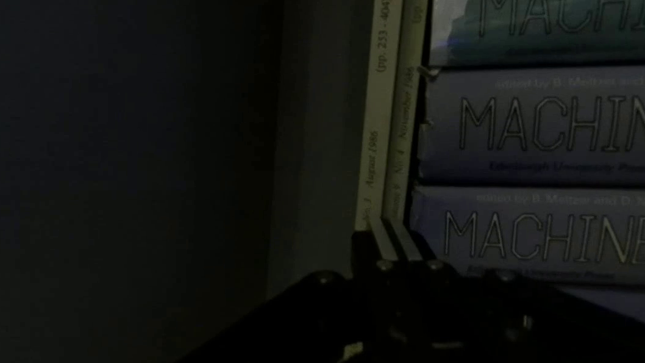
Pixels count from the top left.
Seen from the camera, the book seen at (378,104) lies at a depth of sixteen centimetres.
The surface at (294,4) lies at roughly thirty-two centimetres from the camera.
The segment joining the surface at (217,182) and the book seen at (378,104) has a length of eleven centimetres.
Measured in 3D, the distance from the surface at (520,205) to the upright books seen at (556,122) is three centimetres.
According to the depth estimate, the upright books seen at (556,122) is fifteen centimetres from the camera.
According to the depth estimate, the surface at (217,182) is twenty-three centimetres from the camera.
